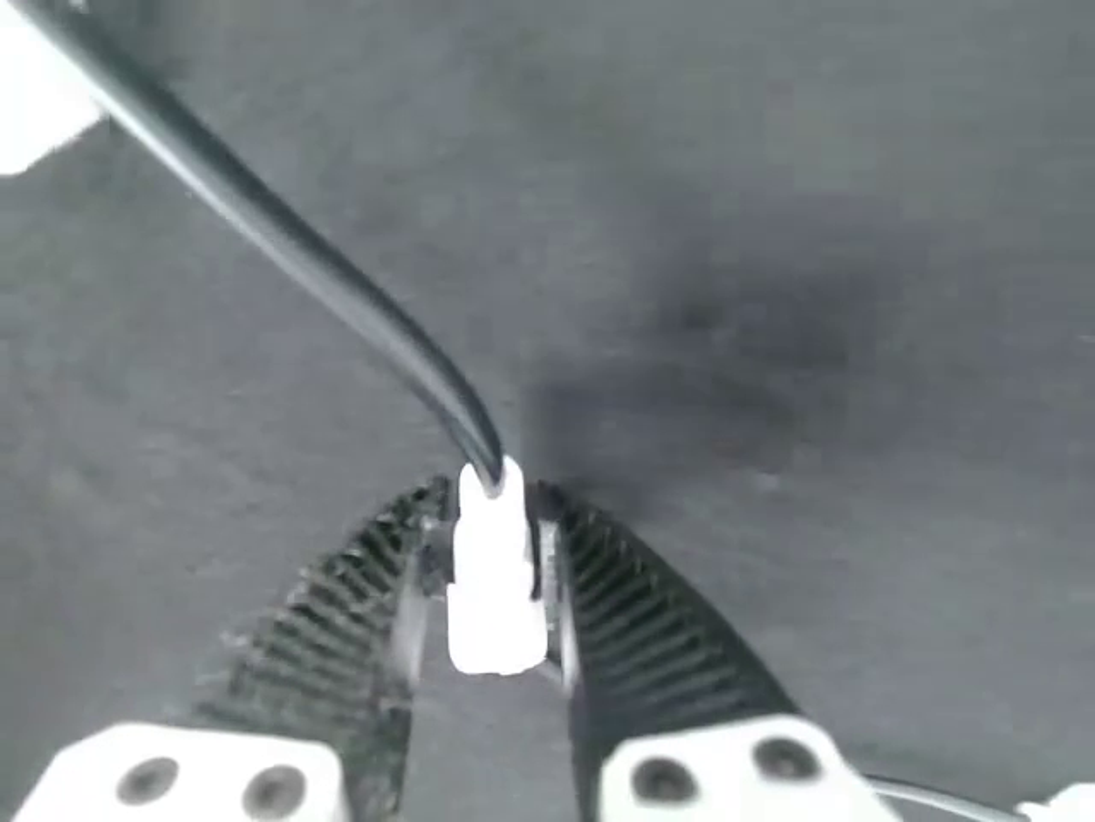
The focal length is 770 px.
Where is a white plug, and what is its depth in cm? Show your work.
Location: (497, 617)
Opposite edges: (454, 568), (533, 565)
Size in pixels = √((533 - 454)² + (568 - 565)²) = 79 px
True size ≈ 1.2 cm
Distance from the camera = focal length × true size / size in pixels = 770 × 1.2 / 79 = 11.7 cm
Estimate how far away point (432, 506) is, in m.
0.124
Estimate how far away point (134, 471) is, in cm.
14.9
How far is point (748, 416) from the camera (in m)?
0.132
